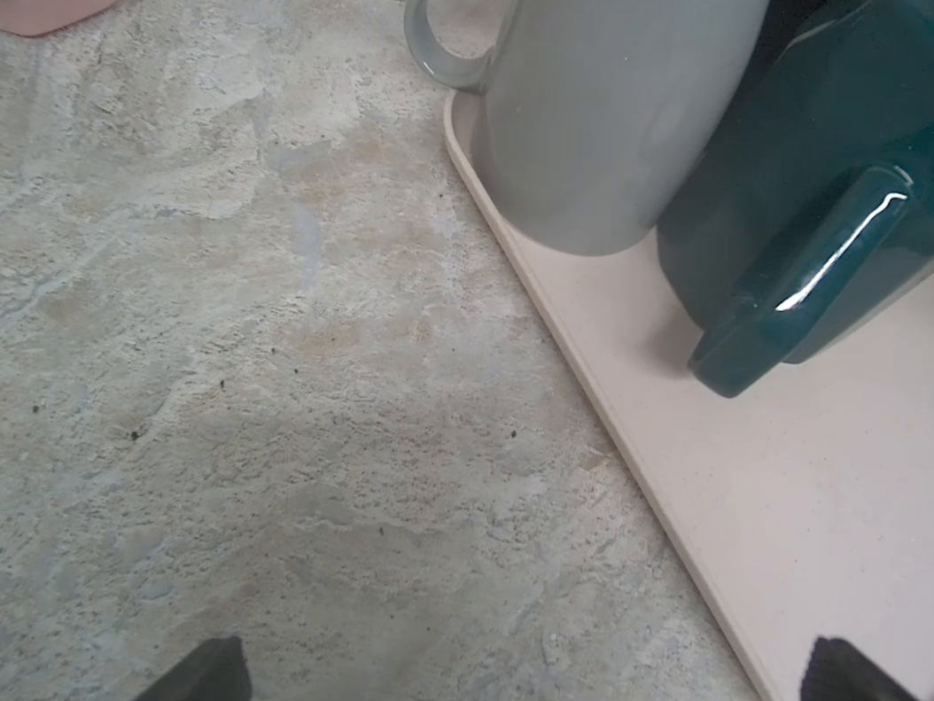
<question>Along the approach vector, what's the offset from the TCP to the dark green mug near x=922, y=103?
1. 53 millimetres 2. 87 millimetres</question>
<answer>2</answer>
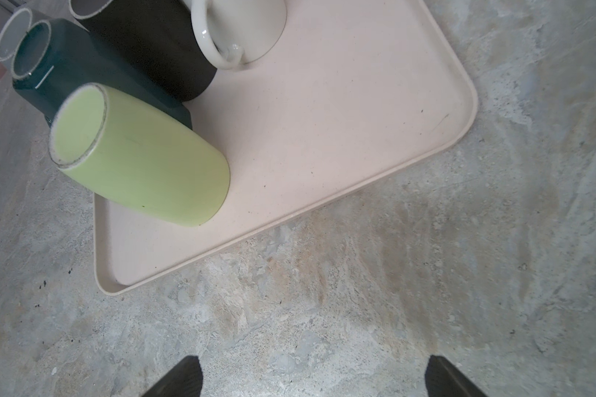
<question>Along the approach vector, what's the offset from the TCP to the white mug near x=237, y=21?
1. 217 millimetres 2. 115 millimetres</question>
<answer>1</answer>
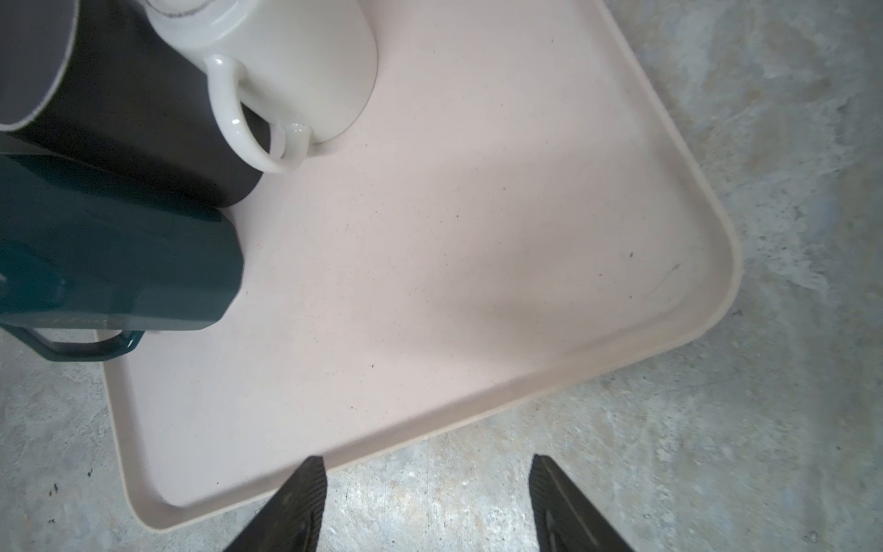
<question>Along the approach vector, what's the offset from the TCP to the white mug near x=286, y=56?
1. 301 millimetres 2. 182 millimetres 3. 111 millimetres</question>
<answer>3</answer>
